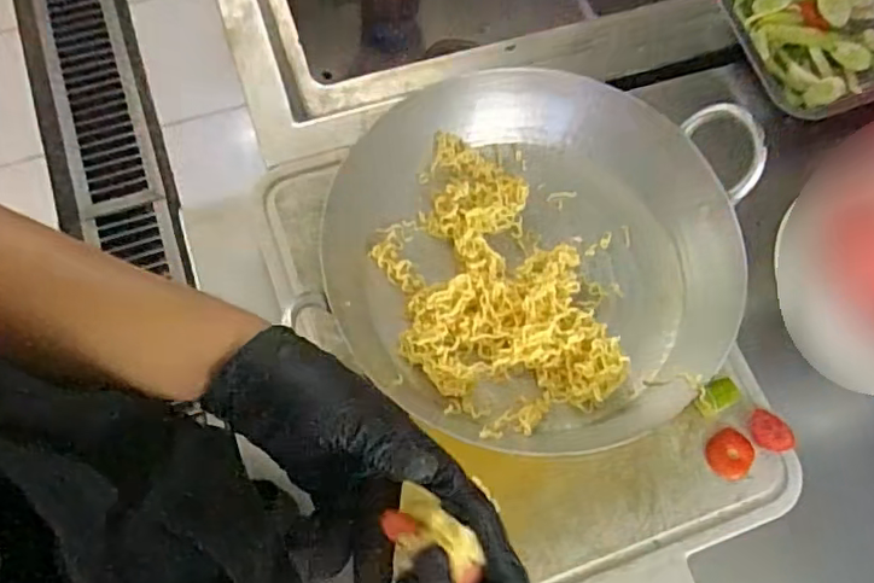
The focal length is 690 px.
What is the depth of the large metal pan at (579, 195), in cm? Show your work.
Edges: (319, 260), (746, 260)
Real span ≈ 35.1 cm
Span in pixels = 746 − 319 = 427 px
Distance = focal length × real span ÷ span in pixels = 690 × 35.1 ÷ 427 = 56.7 cm
